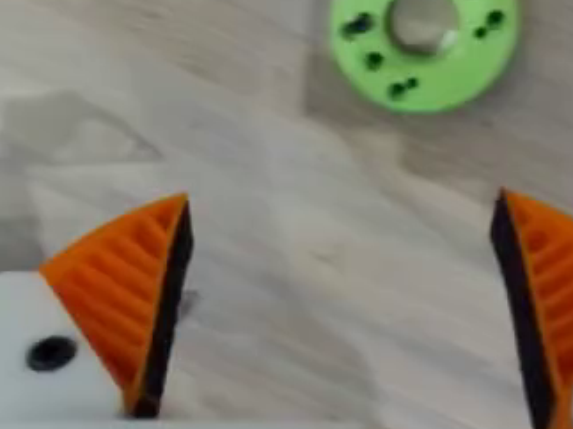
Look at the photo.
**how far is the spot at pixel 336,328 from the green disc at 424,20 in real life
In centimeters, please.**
Somewhere around 20.0 cm.

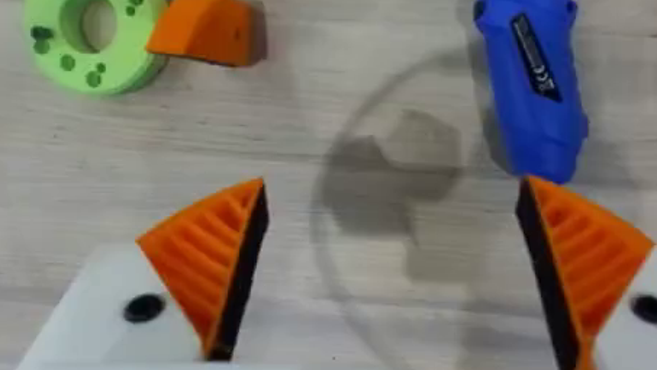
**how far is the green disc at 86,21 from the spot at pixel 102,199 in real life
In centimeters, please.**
Somewhere around 11.7 cm.

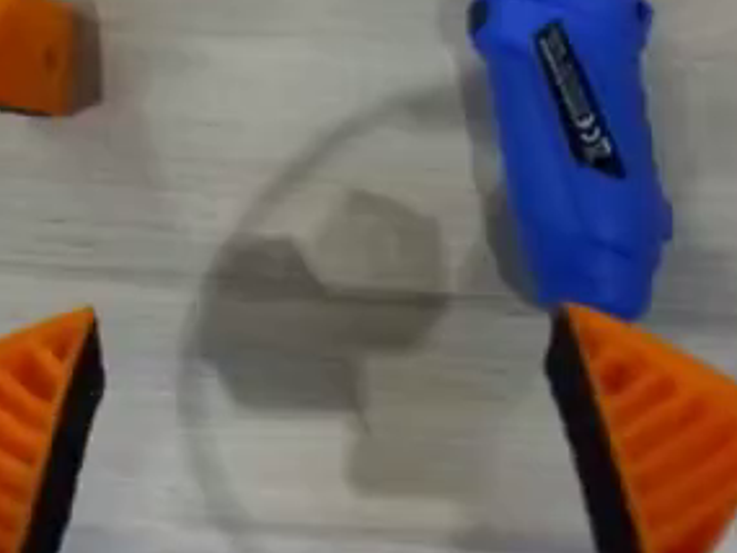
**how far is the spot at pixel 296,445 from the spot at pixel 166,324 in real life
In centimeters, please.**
Somewhere around 6.5 cm.

